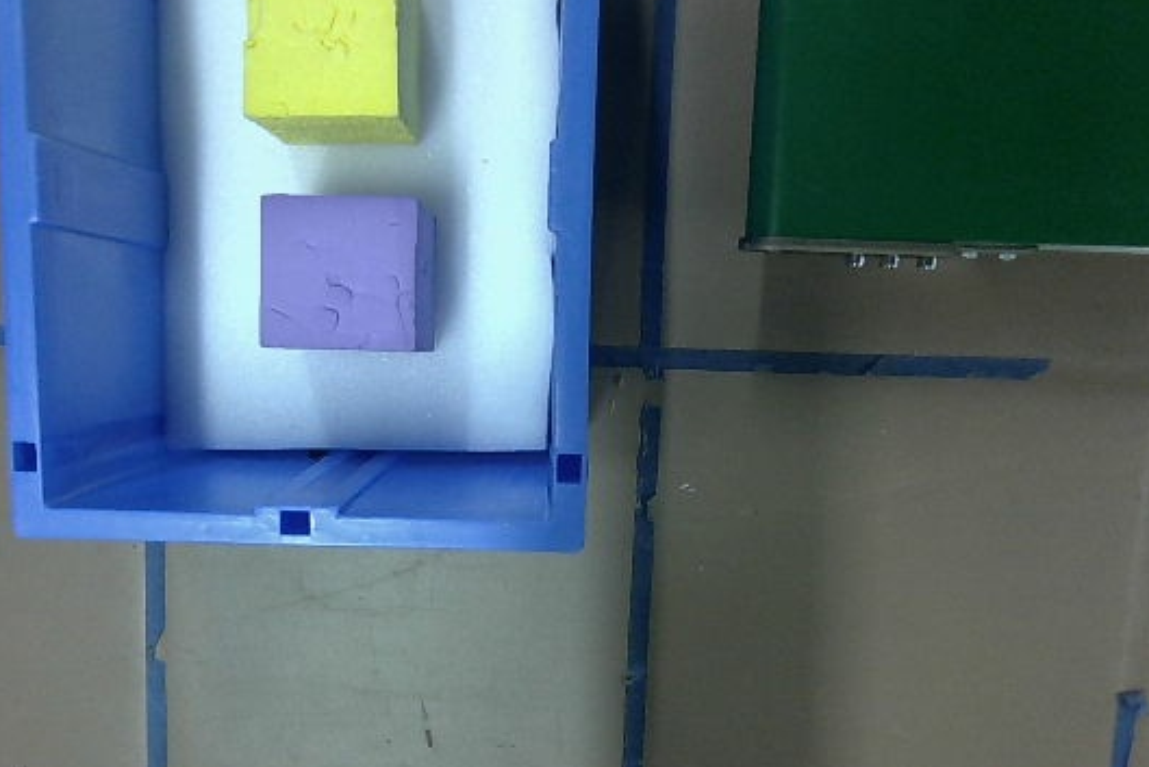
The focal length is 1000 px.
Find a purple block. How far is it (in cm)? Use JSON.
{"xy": [344, 270], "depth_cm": 38.5}
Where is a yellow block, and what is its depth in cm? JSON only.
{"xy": [331, 42], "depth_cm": 37.4}
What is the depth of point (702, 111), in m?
0.460
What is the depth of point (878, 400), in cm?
47.4
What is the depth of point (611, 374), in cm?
47.8
